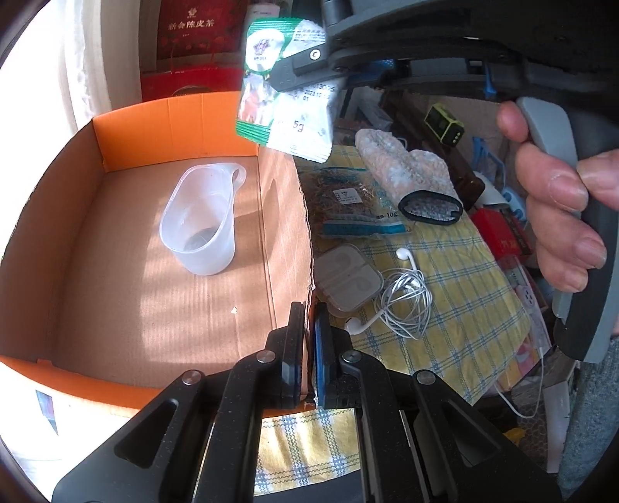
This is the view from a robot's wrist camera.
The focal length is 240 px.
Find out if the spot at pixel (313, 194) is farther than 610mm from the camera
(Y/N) N.
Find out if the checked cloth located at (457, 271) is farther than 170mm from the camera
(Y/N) Y.
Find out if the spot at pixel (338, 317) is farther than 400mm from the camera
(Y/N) N.
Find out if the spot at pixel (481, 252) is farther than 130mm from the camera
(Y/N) Y.
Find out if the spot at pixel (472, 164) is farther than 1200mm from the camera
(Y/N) N.
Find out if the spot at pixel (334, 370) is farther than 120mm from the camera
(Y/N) N.
